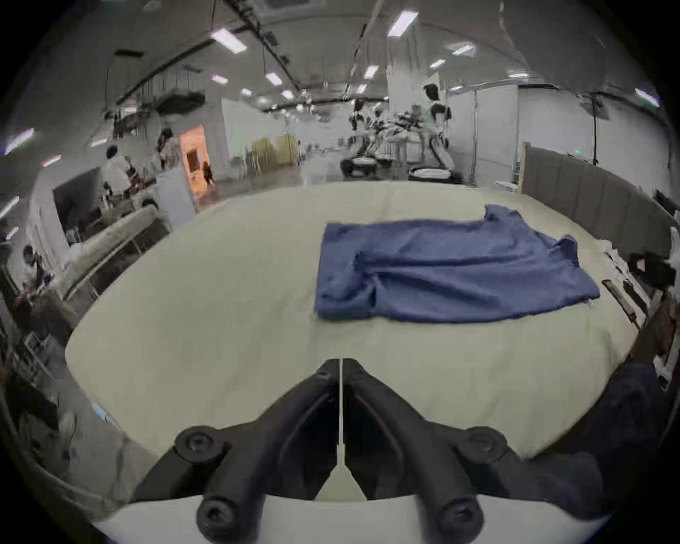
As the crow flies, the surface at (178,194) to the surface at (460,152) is 4.591m.
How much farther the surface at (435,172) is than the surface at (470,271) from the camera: 1.916m.
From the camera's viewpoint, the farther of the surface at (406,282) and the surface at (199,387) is the surface at (406,282).
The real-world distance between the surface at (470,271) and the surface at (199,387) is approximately 0.425m.
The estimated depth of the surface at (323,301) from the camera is 0.274m.
